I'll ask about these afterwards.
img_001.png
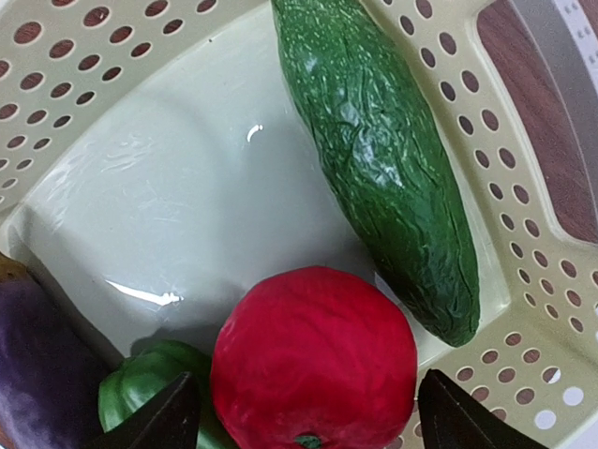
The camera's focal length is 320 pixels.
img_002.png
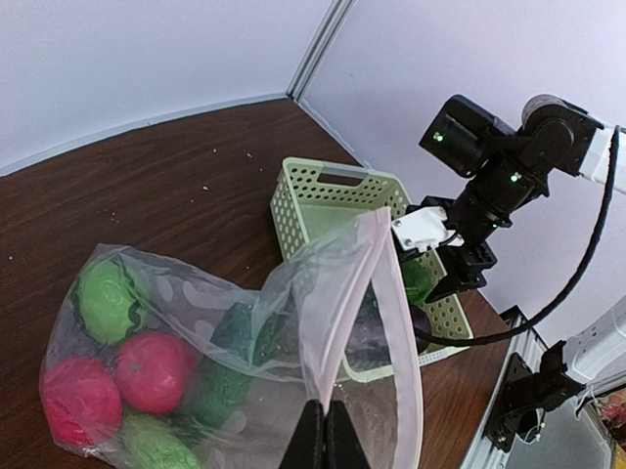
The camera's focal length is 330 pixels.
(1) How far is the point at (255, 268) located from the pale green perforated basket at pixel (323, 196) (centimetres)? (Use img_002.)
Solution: Approx. 16.5 cm.
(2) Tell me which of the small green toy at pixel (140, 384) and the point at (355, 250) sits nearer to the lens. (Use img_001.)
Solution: The small green toy at pixel (140, 384).
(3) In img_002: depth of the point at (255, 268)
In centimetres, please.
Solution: Approx. 40.7 cm.
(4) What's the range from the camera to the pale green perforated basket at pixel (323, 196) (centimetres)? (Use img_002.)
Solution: Approx. 50.1 cm.
